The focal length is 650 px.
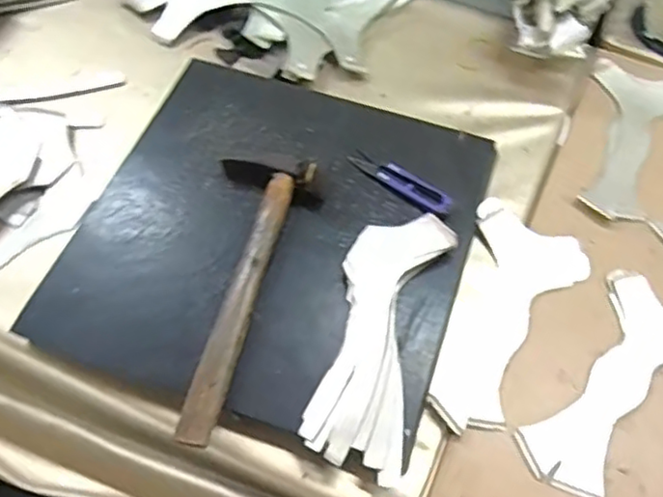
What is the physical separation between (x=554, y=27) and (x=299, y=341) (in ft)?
1.205

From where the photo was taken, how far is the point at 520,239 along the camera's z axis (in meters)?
0.543

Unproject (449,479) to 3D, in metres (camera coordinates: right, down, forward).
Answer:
(0.082, 0.160, 0.450)

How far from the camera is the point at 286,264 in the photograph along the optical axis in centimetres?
50.3

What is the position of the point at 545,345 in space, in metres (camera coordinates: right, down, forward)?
(0.166, 0.075, 0.503)

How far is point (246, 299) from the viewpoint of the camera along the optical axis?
47.9cm

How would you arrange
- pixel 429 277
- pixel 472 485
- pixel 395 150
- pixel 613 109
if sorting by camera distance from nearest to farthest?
pixel 472 485
pixel 429 277
pixel 395 150
pixel 613 109

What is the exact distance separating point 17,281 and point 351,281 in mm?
270

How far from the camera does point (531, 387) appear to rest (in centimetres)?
48.7

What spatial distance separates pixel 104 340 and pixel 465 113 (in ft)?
1.239

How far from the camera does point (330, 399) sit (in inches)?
17.71

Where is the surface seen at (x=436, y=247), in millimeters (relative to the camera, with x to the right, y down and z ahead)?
(80, -1, 493)

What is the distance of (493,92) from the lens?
63.5 cm

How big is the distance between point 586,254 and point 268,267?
0.871ft

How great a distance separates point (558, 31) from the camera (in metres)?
0.588

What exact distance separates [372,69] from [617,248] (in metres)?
0.280

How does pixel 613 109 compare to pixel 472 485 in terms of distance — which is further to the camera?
pixel 613 109

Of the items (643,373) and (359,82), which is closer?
(643,373)

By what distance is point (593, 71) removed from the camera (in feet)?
2.102

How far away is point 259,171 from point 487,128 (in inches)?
8.76

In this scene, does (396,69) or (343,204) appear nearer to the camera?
(343,204)

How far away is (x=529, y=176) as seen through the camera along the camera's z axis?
1.911 ft

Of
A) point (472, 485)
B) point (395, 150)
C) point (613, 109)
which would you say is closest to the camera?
point (472, 485)
